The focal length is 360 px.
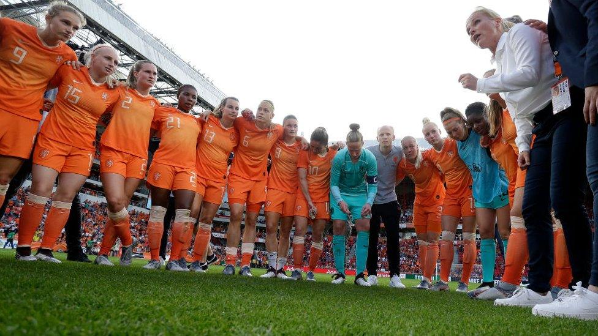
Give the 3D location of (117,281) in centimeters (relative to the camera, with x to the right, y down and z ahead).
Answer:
(-116, 73, 233)

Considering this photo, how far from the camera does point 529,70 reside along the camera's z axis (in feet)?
8.57

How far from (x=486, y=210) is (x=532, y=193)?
2.05m

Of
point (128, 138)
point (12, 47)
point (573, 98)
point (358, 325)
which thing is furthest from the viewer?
point (128, 138)

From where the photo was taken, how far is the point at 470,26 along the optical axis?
10.5ft

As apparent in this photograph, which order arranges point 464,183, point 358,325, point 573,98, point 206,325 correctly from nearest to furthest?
1. point 206,325
2. point 358,325
3. point 573,98
4. point 464,183

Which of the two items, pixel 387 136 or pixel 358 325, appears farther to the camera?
pixel 387 136

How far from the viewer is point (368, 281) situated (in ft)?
18.6

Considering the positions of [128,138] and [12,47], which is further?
[128,138]

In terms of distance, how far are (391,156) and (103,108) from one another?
441 centimetres

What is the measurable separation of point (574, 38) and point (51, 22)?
14.8ft

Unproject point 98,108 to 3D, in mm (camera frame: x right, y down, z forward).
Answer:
(-2325, -696, 4223)

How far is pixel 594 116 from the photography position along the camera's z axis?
2066 millimetres

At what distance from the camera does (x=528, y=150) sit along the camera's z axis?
288 cm

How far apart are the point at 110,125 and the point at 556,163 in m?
4.55

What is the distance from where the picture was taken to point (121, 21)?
67.1 feet

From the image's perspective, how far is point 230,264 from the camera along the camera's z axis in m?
5.25

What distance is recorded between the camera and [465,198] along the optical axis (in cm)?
534

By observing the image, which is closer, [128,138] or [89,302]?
[89,302]

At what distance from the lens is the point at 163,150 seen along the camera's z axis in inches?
195

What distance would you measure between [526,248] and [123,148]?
4.39 m

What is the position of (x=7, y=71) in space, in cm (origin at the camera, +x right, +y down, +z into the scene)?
(-284, -94, 355)

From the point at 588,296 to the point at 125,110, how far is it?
4779 mm
